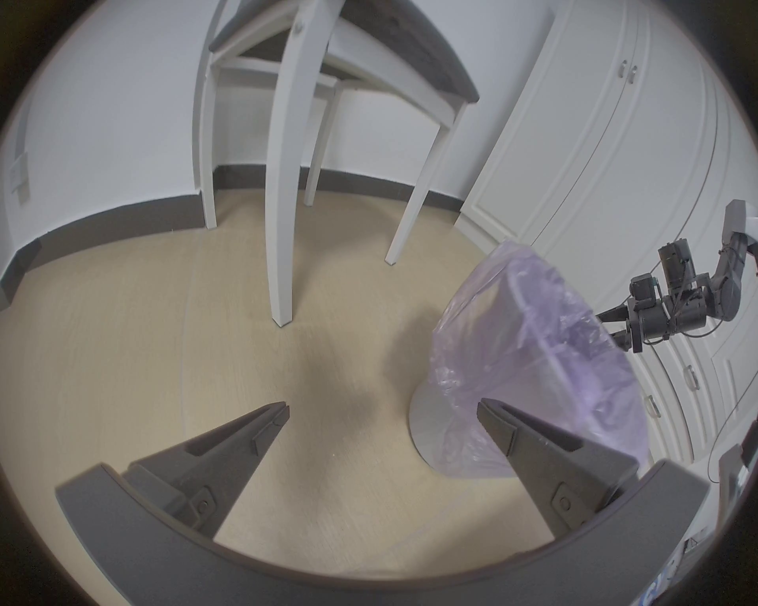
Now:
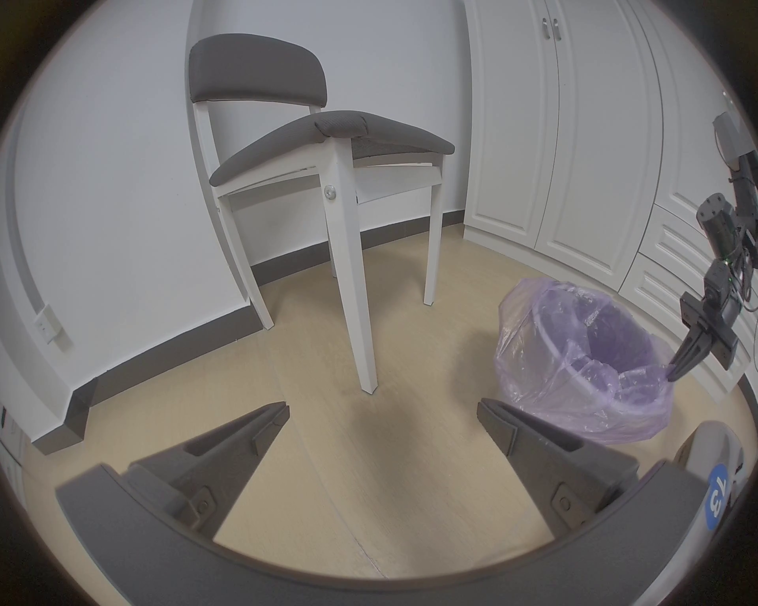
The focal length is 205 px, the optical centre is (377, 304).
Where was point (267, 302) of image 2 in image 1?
[219, 201]
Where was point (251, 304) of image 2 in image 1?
[200, 194]
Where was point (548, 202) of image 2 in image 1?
[552, 220]
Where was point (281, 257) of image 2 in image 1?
[258, 166]
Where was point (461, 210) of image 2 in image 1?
[462, 199]
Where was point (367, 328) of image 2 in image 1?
[289, 225]
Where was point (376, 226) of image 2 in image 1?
[368, 174]
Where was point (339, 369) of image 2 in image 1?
[258, 289]
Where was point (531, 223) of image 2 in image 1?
[527, 234]
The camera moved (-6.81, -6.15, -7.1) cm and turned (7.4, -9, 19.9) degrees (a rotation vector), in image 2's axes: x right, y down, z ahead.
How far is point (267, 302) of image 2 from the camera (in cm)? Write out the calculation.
In image 1: (219, 201)
Lens distortion: too large to triangulate
Depth by eye ≈ 67.0 cm
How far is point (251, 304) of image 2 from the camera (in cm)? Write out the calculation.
In image 1: (200, 194)
Lens distortion: too large to triangulate
Depth by eye ≈ 50.8 cm
